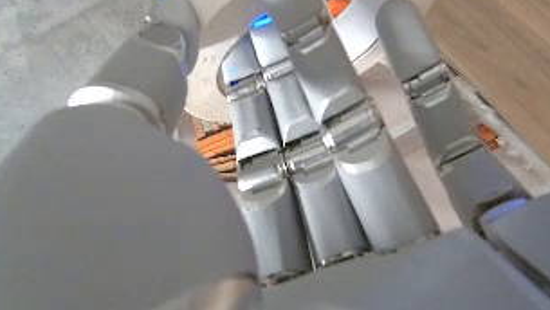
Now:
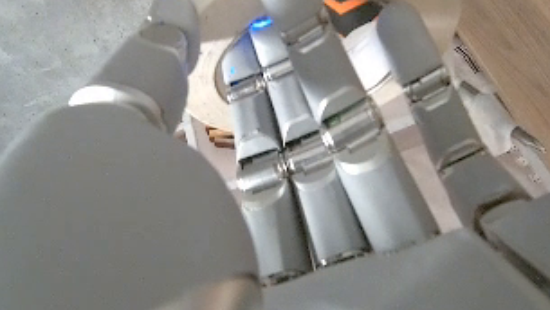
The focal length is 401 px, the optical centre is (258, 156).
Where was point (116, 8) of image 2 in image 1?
[98, 62]
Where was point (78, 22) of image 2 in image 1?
[62, 81]
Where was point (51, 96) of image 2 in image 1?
hidden
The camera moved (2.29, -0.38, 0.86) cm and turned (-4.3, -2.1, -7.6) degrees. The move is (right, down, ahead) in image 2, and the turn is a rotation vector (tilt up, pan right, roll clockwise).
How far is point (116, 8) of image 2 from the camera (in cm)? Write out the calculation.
In image 1: (98, 62)
Lens distortion: small, but non-square pixels can throw off triangulation
Depth by eye ~ 96.6 cm
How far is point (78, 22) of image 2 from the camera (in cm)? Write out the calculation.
In image 1: (62, 81)
Lens distortion: small, but non-square pixels can throw off triangulation
Depth by eye ~ 97.3 cm
